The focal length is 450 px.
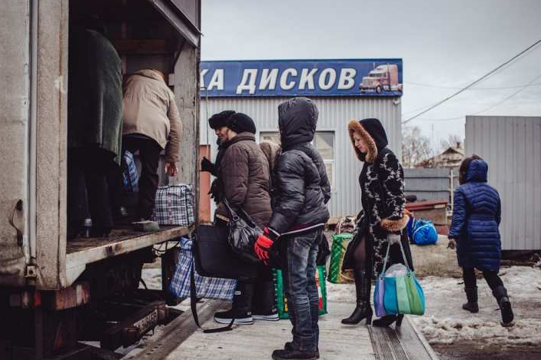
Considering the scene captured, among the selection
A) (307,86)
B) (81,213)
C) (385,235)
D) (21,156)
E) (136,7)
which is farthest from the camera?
(307,86)

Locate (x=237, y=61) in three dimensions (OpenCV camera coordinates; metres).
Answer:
(-0.85, -2.99, 11.35)

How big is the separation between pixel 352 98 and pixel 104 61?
8.99 m

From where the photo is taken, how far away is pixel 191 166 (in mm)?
4880

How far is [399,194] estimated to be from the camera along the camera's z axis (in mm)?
3791

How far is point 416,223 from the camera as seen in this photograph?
8260mm

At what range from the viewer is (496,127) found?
8428 millimetres

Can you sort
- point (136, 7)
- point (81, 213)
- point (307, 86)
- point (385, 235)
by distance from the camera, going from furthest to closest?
1. point (307, 86)
2. point (136, 7)
3. point (385, 235)
4. point (81, 213)

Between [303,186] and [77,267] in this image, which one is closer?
[77,267]

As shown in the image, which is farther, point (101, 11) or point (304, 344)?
point (101, 11)

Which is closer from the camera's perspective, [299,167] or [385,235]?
[299,167]

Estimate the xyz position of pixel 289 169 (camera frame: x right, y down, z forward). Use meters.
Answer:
(0.12, -0.07, 2.92)

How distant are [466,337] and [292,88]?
7775mm

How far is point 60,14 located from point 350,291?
589 cm

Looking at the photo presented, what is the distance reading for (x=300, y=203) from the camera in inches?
114

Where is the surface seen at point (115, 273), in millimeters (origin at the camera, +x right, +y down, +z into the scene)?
(-1276, 773, 3698)

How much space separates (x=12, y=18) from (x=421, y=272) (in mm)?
7271

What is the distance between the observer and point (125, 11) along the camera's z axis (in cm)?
526

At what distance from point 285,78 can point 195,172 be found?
23.0 feet

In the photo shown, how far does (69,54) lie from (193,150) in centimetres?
210

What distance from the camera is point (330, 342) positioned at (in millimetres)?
3313

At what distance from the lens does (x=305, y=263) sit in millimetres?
3021

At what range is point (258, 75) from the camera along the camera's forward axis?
1132 cm
